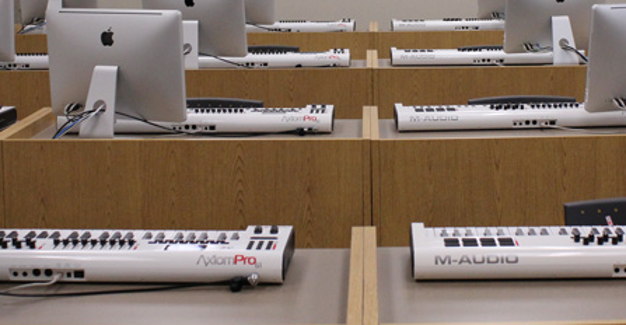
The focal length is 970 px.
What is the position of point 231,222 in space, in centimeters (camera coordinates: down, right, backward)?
(18, -25, -304)

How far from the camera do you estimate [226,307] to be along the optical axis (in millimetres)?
1793

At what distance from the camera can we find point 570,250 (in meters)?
1.88

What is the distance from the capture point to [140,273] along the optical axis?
6.25 ft

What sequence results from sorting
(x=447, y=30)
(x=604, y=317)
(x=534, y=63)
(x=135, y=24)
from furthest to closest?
(x=447, y=30) → (x=534, y=63) → (x=135, y=24) → (x=604, y=317)

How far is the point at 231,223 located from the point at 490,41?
309cm

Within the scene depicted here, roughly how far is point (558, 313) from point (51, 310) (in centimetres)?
91

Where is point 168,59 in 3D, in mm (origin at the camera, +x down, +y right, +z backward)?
(-309, -431, -2909)

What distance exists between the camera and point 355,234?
6.70 feet

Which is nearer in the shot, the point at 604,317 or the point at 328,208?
the point at 604,317

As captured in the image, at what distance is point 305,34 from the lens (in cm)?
596

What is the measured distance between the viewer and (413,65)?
4786 millimetres

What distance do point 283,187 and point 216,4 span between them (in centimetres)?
138

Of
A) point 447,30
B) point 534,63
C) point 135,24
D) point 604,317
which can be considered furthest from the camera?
point 447,30

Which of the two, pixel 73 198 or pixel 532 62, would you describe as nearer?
pixel 73 198

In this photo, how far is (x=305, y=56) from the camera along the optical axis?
4.80m

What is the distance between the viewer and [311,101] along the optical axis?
4.46 m

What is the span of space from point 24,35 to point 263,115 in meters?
2.91

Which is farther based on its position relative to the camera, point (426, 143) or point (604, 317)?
point (426, 143)

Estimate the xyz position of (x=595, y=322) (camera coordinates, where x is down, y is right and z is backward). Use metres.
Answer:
(0.26, 0.47, -1.58)

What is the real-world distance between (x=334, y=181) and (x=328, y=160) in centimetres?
7

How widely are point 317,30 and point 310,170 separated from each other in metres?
3.52

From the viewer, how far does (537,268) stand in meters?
1.86
